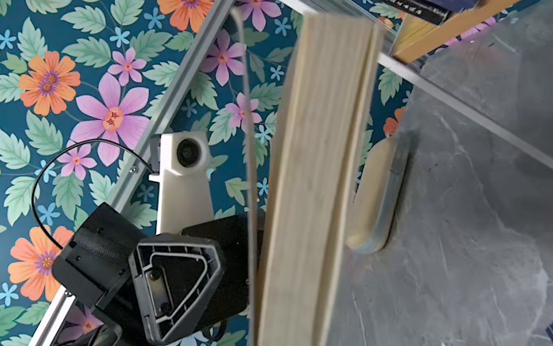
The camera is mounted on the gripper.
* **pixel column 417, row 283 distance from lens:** 475 millimeters.
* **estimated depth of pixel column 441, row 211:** 494 millimeters.
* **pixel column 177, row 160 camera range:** 305 millimeters.
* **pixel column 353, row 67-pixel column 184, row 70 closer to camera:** Pixel column 353, row 67.
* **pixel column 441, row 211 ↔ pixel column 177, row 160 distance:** 347 millimeters.
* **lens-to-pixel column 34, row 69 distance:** 654 millimeters.
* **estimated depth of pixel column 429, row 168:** 561 millimeters.
